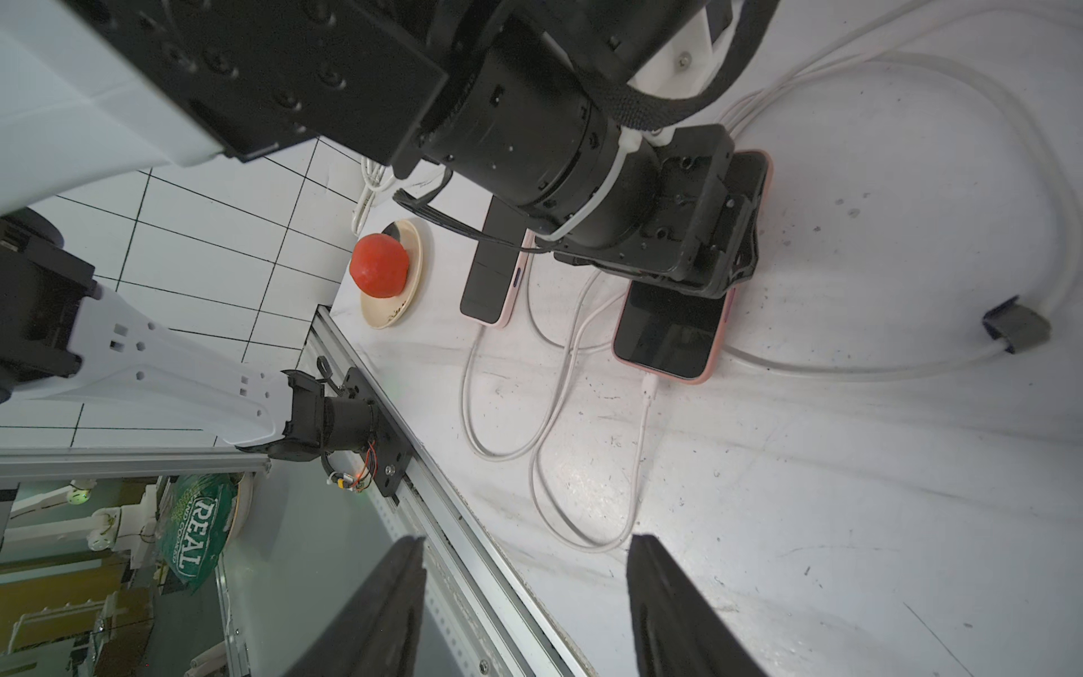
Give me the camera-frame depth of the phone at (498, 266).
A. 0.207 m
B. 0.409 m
B. 0.409 m
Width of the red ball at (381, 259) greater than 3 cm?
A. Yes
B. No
A. Yes
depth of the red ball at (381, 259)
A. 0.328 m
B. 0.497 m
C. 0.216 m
B. 0.497 m
